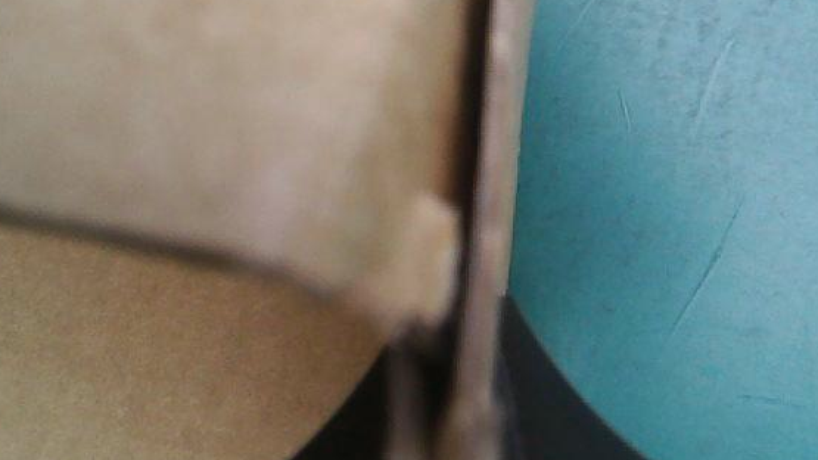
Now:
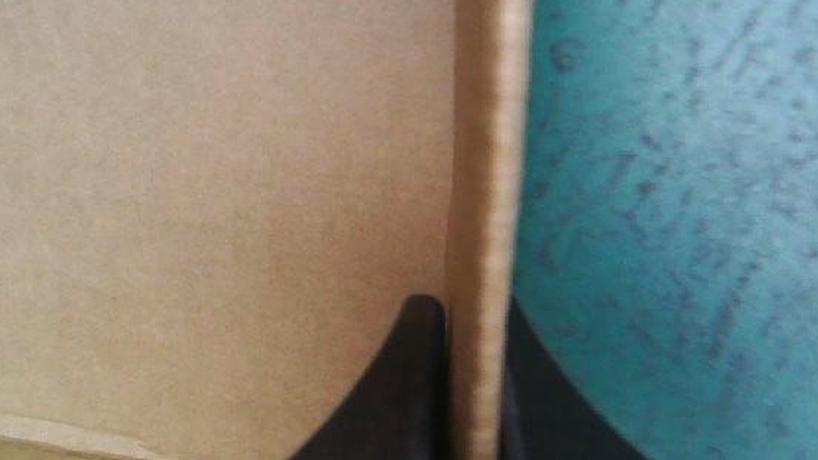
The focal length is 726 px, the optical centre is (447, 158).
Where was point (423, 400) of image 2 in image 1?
on the gripper
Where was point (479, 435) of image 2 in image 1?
moved
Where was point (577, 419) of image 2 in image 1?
on the gripper
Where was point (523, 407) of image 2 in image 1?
on the gripper
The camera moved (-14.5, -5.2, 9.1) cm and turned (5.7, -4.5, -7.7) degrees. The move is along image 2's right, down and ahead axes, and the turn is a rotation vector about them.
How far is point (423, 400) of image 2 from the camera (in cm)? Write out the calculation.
In image 1: it moves with the camera, so can't triangulate
Depth ≈ 8.6 cm
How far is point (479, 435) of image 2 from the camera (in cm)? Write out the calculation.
In image 1: it moved, so can't triangulate
Depth ≈ 8.8 cm
